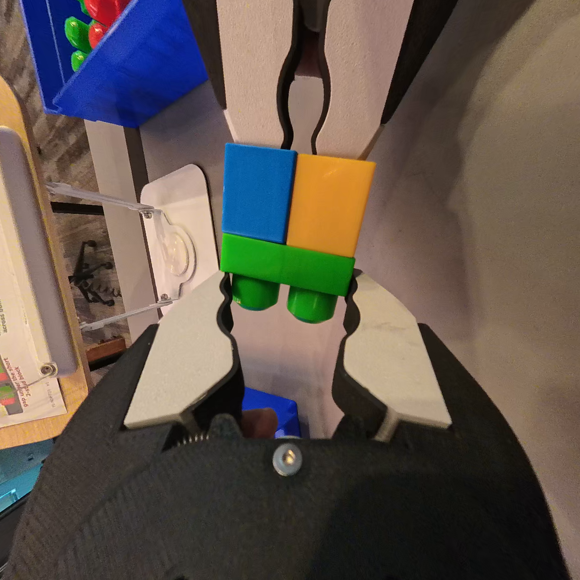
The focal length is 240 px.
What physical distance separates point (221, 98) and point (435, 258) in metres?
0.176

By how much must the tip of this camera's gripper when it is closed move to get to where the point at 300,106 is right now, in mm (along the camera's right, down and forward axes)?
(10, -160, 83)

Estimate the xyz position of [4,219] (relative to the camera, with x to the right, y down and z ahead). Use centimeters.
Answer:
(-22.4, -5.5, 19.1)

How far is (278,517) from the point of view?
0.042m

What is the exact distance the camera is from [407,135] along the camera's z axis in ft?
0.604

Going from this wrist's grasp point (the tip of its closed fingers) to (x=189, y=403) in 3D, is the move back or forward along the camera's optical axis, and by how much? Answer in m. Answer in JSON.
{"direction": "back", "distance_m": 0.080}

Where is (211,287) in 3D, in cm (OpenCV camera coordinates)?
(-3.5, -0.1, 10.8)

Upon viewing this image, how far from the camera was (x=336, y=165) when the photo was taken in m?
0.097

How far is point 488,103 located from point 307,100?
139 millimetres

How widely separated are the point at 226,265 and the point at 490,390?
0.702 feet

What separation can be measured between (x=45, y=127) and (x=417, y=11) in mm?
3989

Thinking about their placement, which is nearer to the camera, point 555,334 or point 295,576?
point 295,576

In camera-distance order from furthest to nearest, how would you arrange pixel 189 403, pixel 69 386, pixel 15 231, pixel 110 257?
pixel 110 257
pixel 69 386
pixel 15 231
pixel 189 403

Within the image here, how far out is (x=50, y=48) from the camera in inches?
11.81

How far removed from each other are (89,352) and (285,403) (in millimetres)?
2659

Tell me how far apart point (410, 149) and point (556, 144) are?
80 millimetres

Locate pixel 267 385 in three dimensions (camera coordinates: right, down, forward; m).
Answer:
(-0.030, 0.125, 0.320)

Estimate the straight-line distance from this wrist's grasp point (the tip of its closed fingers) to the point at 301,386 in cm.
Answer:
19.2

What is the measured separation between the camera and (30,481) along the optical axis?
14.833ft

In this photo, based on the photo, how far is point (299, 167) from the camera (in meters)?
0.100

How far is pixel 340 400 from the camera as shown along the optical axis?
75mm

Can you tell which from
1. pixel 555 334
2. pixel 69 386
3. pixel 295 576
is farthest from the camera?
pixel 69 386

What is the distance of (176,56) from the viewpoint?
23.5 cm

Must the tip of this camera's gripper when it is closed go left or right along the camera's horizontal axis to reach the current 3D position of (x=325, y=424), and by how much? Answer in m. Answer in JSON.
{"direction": "right", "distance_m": 0.041}

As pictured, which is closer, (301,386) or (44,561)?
(44,561)

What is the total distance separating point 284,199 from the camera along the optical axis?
10.3 cm
